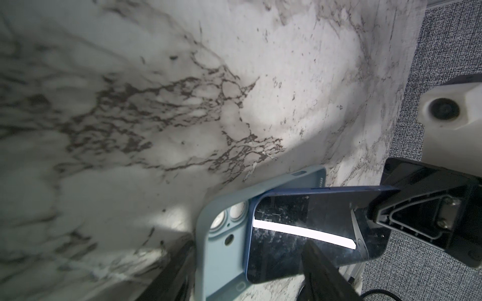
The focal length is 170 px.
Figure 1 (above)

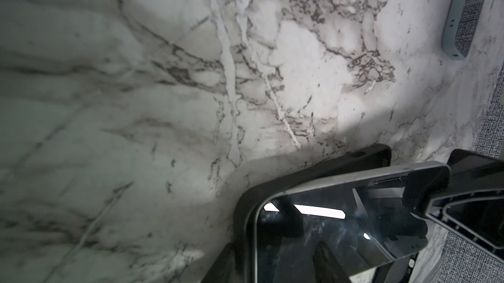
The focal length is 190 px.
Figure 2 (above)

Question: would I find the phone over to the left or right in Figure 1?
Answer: right

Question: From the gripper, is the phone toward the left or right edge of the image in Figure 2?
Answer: right

